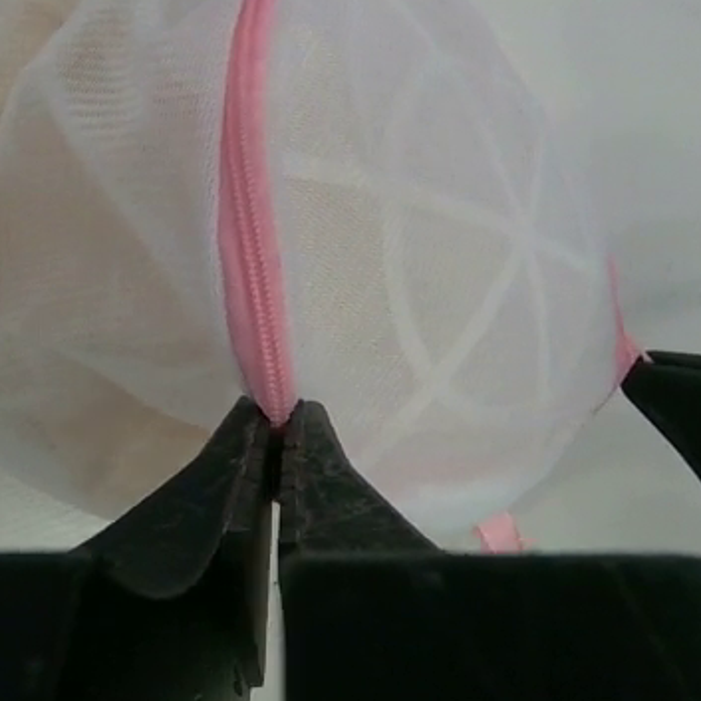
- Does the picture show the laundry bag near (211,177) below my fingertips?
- No.
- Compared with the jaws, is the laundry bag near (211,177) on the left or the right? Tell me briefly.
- Should be left.
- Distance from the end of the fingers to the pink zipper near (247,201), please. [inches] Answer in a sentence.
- I estimate 1.6 in.
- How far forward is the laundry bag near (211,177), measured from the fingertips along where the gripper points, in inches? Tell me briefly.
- 0.9 in.
